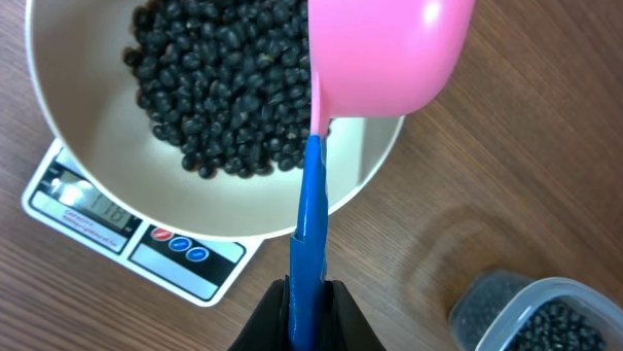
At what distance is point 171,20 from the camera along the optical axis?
7.14 inches

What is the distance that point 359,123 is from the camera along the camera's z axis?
199 millimetres

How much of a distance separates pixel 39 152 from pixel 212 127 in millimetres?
138

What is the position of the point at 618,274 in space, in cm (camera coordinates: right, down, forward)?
(31.7, 10.2, 34.3)

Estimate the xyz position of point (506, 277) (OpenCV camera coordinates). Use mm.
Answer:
(168, 88, 287)

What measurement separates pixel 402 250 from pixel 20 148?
30.4 centimetres

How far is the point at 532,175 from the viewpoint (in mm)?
305

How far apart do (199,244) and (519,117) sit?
0.945 ft

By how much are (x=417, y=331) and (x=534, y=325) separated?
9.6cm

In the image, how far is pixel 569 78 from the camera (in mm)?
295

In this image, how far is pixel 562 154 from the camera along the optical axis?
12.10 inches

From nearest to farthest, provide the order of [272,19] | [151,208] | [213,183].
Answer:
[151,208] → [272,19] → [213,183]

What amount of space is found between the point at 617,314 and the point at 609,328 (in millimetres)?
31

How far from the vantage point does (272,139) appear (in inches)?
8.18

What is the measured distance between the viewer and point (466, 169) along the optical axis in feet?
0.96

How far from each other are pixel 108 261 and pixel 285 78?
0.640ft

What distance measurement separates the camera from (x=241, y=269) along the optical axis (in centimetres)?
25.0

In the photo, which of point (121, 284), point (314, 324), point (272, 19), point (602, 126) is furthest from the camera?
point (602, 126)

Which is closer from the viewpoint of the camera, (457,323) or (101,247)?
(101,247)

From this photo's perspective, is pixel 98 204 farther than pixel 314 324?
Yes

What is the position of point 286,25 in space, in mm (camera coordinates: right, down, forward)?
(-14, -84, 186)

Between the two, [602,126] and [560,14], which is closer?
[560,14]

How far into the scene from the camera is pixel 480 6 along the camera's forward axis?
27.0 centimetres
